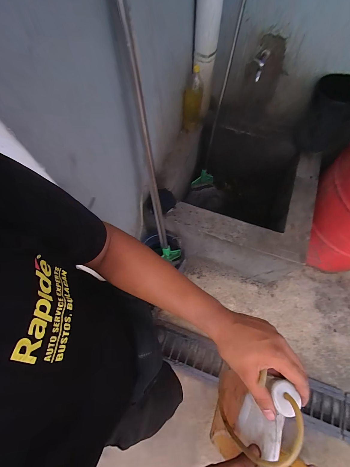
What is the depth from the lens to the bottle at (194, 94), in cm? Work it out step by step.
Opposite edges: (196, 64), (189, 131)
Physical span across the view ≈ 37.3 cm
Apparent span = √((196 − 189)² + (131 − 64)²) = 67 px
Focal length ≈ 220 px
Depth = focal length × physical span / apparent span = 220 × 37.3 / 67 = 122.5 cm
